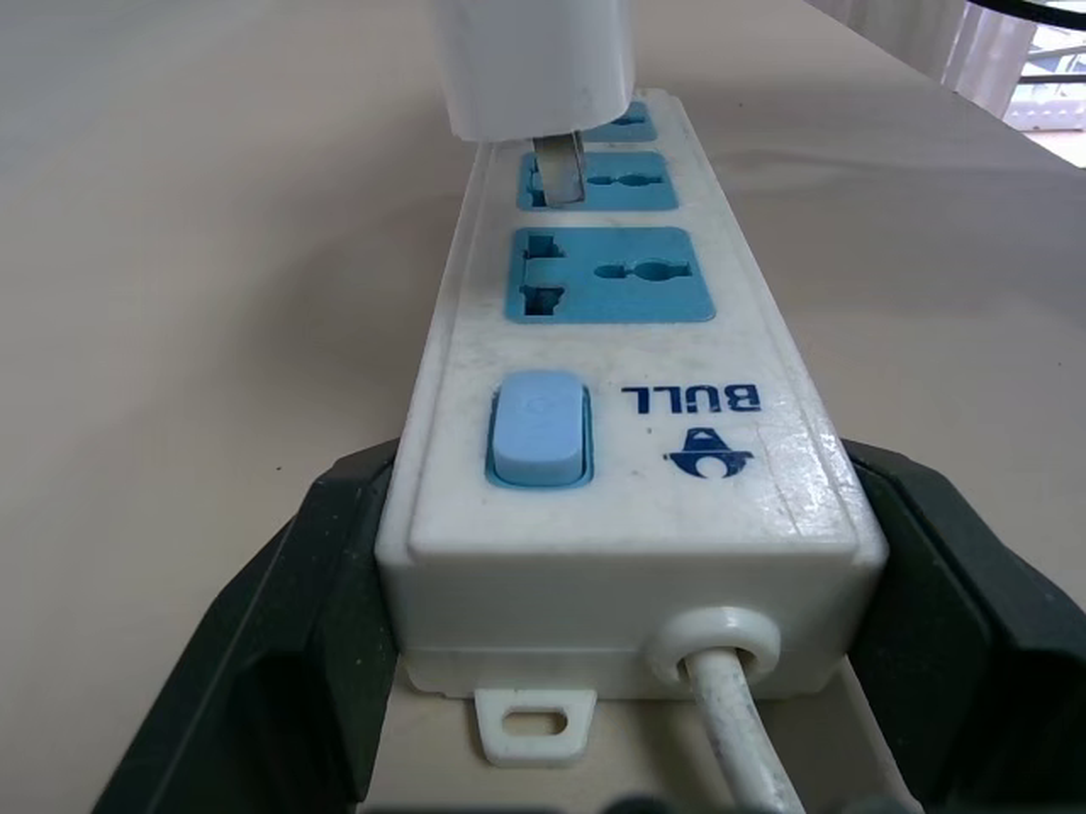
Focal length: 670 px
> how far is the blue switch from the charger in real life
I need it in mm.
40
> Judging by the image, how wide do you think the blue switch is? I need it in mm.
12
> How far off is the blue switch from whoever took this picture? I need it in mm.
78
